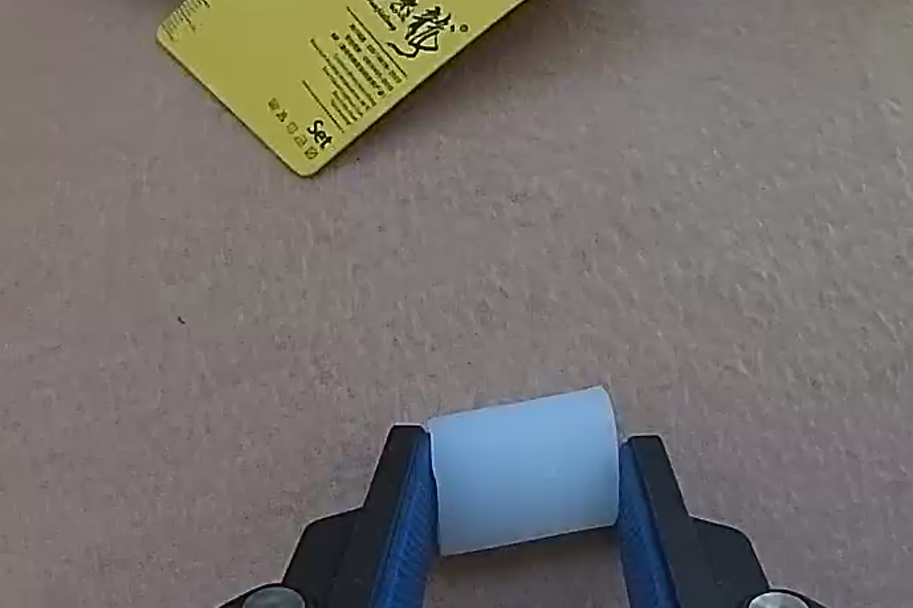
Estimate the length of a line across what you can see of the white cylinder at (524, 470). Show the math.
True span ≈ 2.1 cm
Endpoints: (513, 405), (537, 537)
Apparent span = √((537 − 513)² + (537 − 405)²) = 134 px
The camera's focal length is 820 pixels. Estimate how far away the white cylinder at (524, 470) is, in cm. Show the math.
Depth = focal length × true span / apparent span = 820 × 2.1 / 134 = 12.9 cm
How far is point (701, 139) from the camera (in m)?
0.16
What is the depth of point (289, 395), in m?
0.13
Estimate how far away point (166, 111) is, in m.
0.15
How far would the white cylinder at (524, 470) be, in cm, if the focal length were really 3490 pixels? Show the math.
Depth = focal length × true span / apparent span = 3490 × 2.1 / 134 = 54.7 cm
